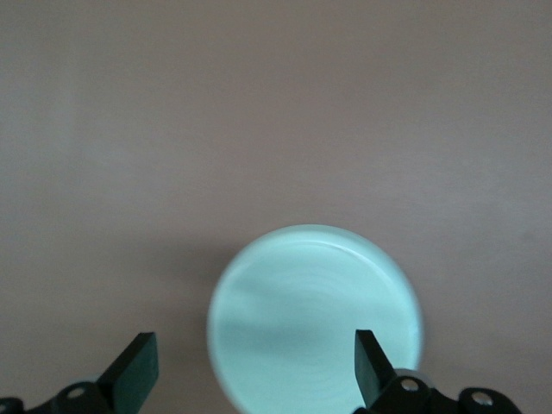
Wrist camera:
Looking at the image, is the green plate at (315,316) situated on the gripper's left or right?

right

How far must the jaws travel forward to reach the level of the green plate?

11.1 cm

